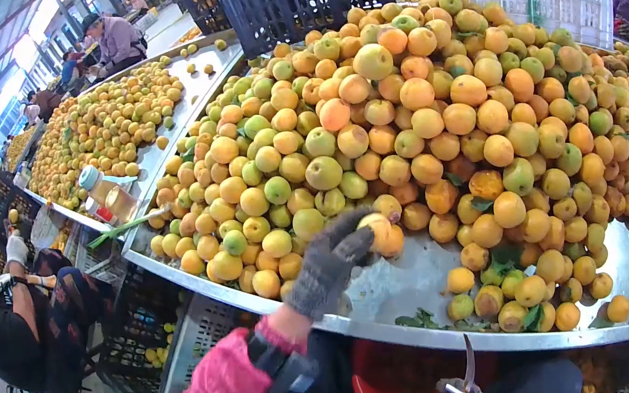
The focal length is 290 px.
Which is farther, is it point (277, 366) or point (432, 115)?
point (432, 115)

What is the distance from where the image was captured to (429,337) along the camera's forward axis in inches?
13.07

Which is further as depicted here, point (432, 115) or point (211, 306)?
point (211, 306)

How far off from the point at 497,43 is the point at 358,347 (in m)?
0.671

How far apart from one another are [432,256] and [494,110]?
0.836ft

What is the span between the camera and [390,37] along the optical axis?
38.3cm

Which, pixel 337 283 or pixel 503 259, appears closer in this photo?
pixel 337 283

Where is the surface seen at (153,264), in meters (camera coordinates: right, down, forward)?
(-0.350, 0.144, 0.538)

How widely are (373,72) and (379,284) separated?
336 mm

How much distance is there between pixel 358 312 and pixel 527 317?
0.859 feet

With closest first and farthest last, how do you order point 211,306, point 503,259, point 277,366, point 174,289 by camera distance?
point 277,366 → point 503,259 → point 211,306 → point 174,289

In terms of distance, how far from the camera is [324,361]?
39.0 cm

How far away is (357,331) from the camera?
0.368 meters

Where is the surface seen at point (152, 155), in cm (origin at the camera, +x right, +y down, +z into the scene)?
(-55.5, -13.7, 85.9)

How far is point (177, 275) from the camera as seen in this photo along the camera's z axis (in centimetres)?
50.5

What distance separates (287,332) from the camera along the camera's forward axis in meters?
0.291

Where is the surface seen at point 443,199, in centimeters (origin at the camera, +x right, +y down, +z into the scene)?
(19.3, 0.5, 40.0)

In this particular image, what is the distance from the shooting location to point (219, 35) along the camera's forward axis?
3.940 ft

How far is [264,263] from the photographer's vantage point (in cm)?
47.6

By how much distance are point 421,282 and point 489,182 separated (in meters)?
0.191

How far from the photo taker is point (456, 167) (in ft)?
1.304

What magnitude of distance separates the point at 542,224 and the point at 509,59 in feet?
0.939

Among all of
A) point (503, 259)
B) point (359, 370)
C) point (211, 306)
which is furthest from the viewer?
point (211, 306)
